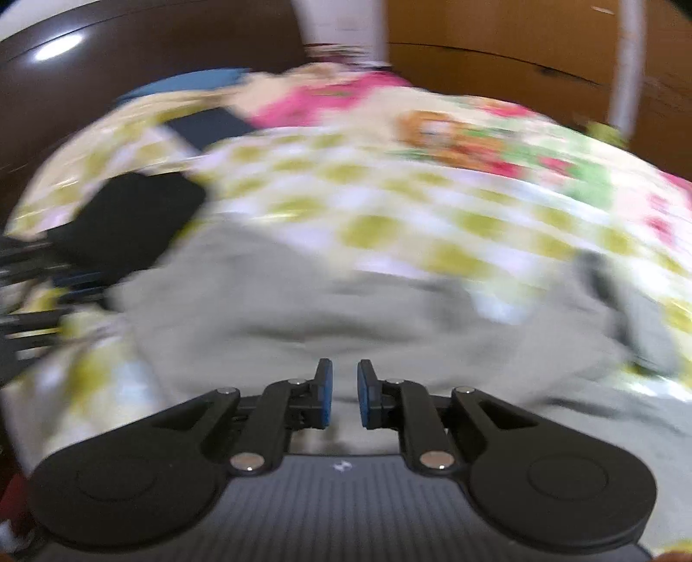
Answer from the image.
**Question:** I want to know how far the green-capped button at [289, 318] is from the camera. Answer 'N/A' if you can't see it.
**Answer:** N/A

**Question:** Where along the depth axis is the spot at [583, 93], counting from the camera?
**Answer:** I'd estimate 129.1 centimetres.

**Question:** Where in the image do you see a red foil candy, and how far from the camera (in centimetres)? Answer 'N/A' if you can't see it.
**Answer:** N/A

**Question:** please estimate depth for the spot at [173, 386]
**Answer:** 22.3 centimetres, roughly.

